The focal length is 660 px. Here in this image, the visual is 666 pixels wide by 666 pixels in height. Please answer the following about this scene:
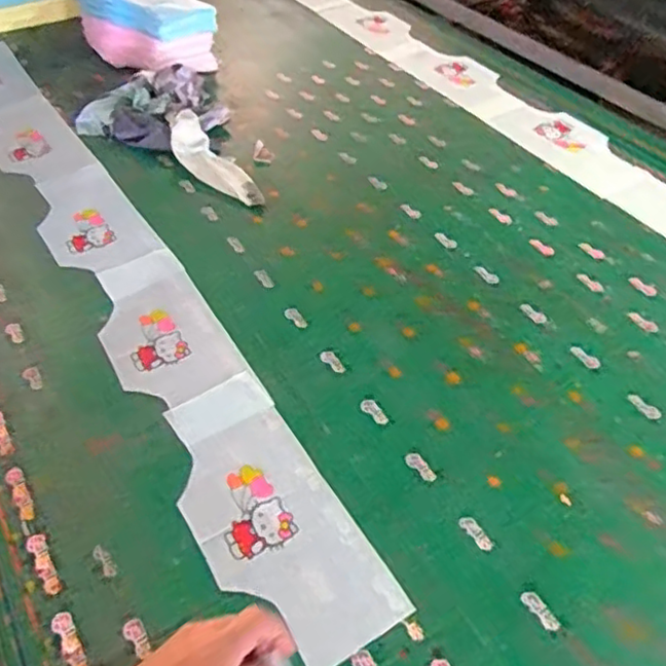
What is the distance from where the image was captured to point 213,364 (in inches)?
30.07

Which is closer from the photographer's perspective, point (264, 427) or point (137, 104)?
point (264, 427)

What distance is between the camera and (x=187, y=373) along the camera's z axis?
75.6cm

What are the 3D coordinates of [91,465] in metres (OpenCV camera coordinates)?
(-0.250, 0.135, 0.682)

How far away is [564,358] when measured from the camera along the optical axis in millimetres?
805

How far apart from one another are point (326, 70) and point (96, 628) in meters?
1.00

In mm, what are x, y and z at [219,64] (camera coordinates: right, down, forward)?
(-216, -512, 1192)

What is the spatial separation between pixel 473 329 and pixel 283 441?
27.7 centimetres

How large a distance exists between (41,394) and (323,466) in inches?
12.67

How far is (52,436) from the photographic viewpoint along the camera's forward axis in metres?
0.70

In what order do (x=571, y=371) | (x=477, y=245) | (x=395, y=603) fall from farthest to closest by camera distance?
(x=477, y=245)
(x=571, y=371)
(x=395, y=603)

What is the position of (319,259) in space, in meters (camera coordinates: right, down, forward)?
(-0.020, -0.100, 0.884)

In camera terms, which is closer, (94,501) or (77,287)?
(94,501)

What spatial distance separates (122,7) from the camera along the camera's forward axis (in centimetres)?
116.4

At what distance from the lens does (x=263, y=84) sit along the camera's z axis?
1.17 m

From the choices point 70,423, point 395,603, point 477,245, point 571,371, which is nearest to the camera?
point 395,603

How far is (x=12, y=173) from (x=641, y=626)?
973 mm

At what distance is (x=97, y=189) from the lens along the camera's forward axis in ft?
3.11

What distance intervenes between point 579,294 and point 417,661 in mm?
480

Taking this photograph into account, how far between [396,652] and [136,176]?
72.4 centimetres

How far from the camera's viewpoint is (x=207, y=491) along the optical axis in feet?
2.18

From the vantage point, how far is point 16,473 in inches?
26.19

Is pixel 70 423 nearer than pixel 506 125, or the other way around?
pixel 70 423
